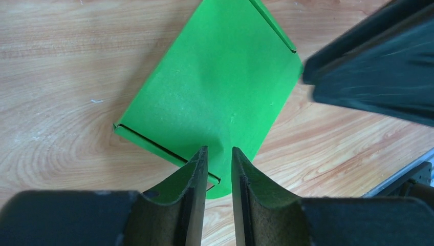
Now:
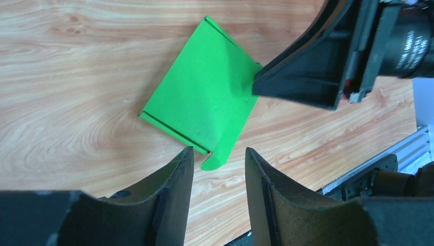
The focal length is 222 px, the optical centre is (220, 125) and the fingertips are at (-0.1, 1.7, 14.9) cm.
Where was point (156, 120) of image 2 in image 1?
[139, 137]
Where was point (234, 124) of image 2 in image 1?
[254, 135]
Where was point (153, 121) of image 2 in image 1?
[135, 138]
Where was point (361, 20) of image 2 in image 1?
out of view
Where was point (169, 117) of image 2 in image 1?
[160, 130]
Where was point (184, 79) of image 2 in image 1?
[189, 66]
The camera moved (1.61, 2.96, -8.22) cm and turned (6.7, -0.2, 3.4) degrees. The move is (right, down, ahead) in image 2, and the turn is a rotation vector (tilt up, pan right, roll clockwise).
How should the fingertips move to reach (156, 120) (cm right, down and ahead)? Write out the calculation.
Match in image 1: (139, 137)
Lens distortion: small
With the camera's turn undone = (139, 137) rotated by (-6.7, 0.2, -3.4) degrees = (140, 168)
Disparity in y = 168 - 120 = 48 px
Pixels from centre = 168 - 125 = 43 px
Depth = (focal length * move down - pixels from centre * move ahead) / disparity = (222 * 2.96 - 43 * (-8.22)) / 48 = (657.12 - (-353.46)) / 48 = 1010.58 / 48 = 21.1 cm
Right of the camera = (x - centre x) * depth / focal length = (156 - 220) * 21.1 / 222 = -6.1 cm
Down from the camera = (y - centre y) * depth / focal length = (120 - 125) * 21.1 / 222 = -0.5 cm
From the fingertips = (right, down, depth) - fingertips = (-6.1, -0.5, 21.1) - (-0.1, 1.7, 14.9) = (-6.0, -2.2, 6.2) cm
If I closed now, would that point be between the fingertips? no
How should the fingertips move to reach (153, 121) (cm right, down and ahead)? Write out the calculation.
Match in image 1: (135, 138)
Lens distortion: small
With the camera's turn undone = (135, 138) rotated by (-6.7, 0.2, -3.4) degrees = (136, 169)
Disparity in y = 169 - 121 = 48 px
Pixels from centre = 169 - 125 = 44 px
Depth = (focal length * move down - pixels from centre * move ahead) / disparity = (222 * 2.96 - 44 * (-8.22)) / 48 = (657.12 - (-361.68)) / 48 = 1018.8 / 48 = 21.2 cm
Right of the camera = (x - centre x) * depth / focal length = (153 - 220) * 21.2 / 222 = -6.4 cm
Down from the camera = (y - centre y) * depth / focal length = (121 - 125) * 21.2 / 222 = -0.4 cm
From the fingertips = (right, down, depth) - fingertips = (-6.4, -0.4, 21.2) - (-0.1, 1.7, 14.9) = (-6.3, -2.1, 6.3) cm
If I closed now, would that point be between the fingertips? no
